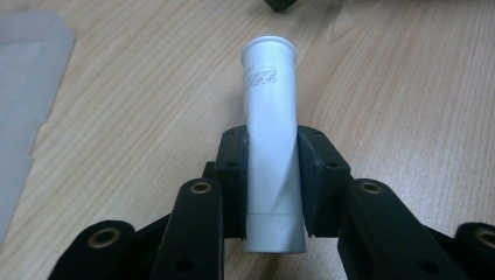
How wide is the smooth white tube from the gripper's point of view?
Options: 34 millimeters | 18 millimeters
18 millimeters

